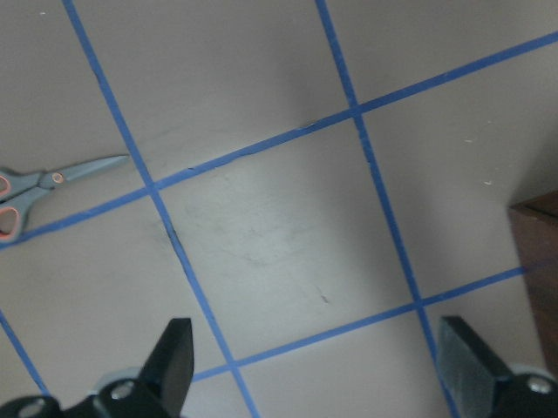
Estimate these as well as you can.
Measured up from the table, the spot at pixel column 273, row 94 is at 0 millimetres.
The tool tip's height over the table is 298 millimetres.
